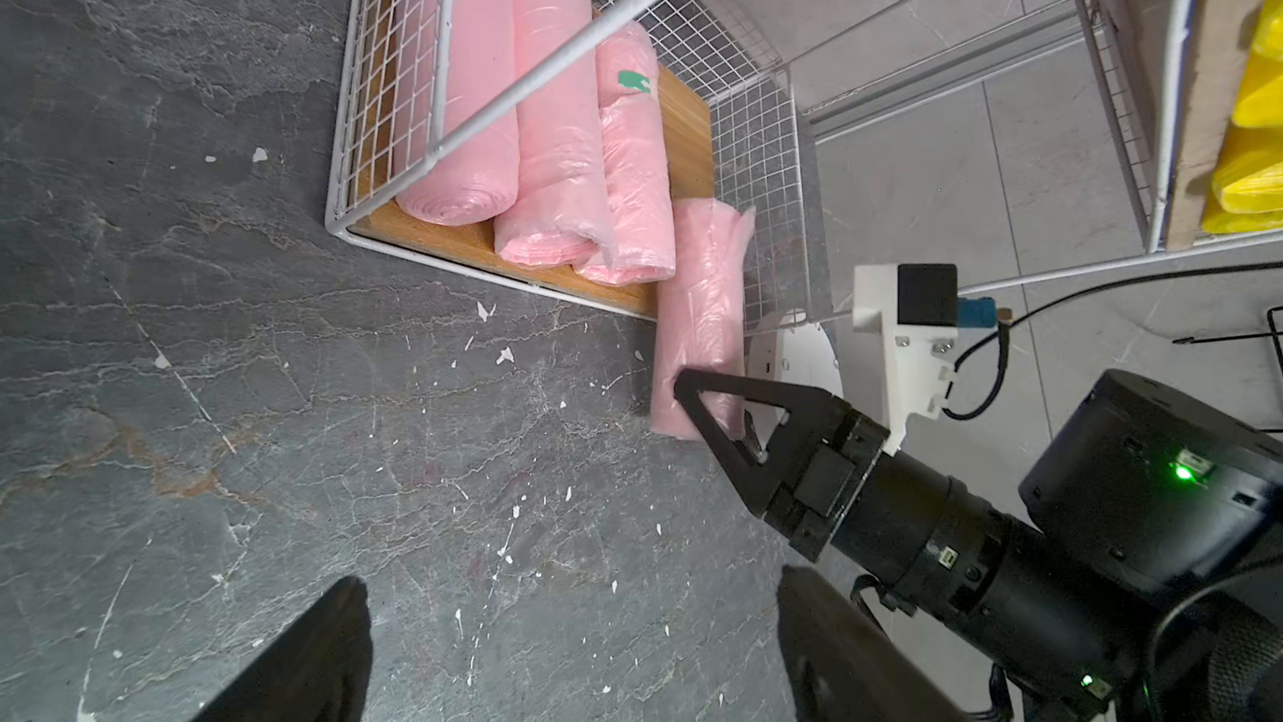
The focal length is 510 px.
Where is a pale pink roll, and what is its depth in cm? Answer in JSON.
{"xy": [698, 320], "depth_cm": 30.0}
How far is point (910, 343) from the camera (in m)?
0.25
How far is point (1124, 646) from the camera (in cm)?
19.3
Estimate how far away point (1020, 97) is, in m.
0.58
